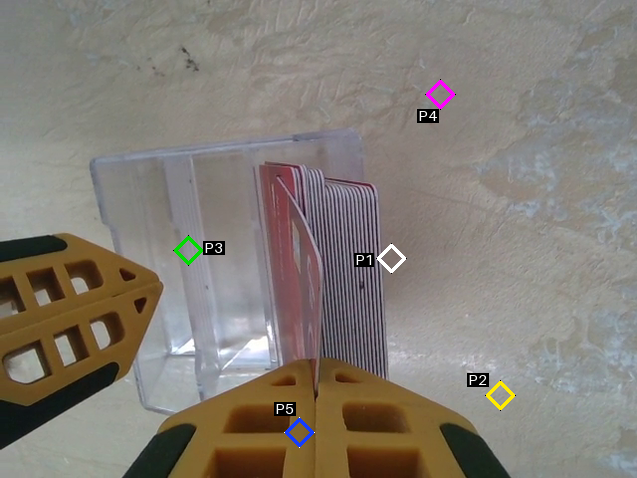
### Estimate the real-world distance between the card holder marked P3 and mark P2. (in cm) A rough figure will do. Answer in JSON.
{"value_cm": 16}

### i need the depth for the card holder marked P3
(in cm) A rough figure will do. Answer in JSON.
{"value_cm": 19}

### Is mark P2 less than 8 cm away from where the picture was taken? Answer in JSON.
{"value": false}

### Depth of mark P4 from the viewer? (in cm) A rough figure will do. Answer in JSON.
{"value_cm": 15}

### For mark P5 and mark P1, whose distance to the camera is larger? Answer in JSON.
{"value": "mark P1"}

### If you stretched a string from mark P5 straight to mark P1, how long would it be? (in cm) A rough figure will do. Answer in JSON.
{"value_cm": 12}

